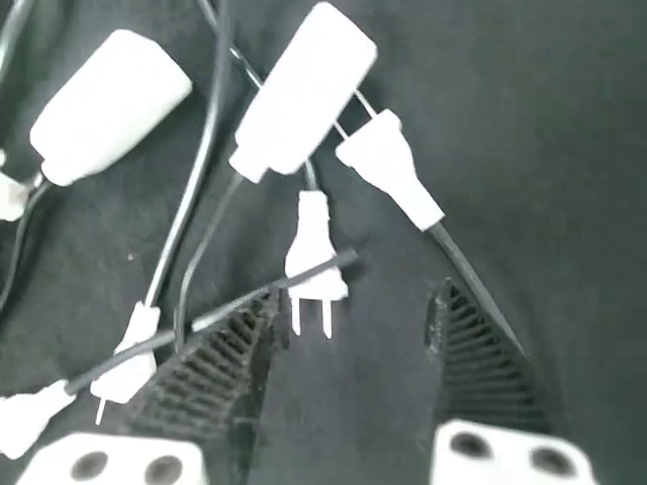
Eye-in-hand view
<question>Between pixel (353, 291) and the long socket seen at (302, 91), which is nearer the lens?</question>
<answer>Comparing the long socket seen at (302, 91) with pixel (353, 291), the nearer to the camera is the long socket seen at (302, 91).</answer>
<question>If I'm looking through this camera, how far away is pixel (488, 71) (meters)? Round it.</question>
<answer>The depth of pixel (488, 71) is 0.16 m.</answer>
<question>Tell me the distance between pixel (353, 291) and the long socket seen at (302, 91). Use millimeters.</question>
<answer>The real-world distance between pixel (353, 291) and the long socket seen at (302, 91) is approximately 80 mm.</answer>
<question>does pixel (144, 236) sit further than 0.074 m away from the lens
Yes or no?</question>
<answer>yes</answer>
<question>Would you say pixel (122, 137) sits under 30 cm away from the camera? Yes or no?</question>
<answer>yes</answer>
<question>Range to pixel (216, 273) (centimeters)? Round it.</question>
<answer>The camera sees pixel (216, 273) at a depth of 18 cm.</answer>
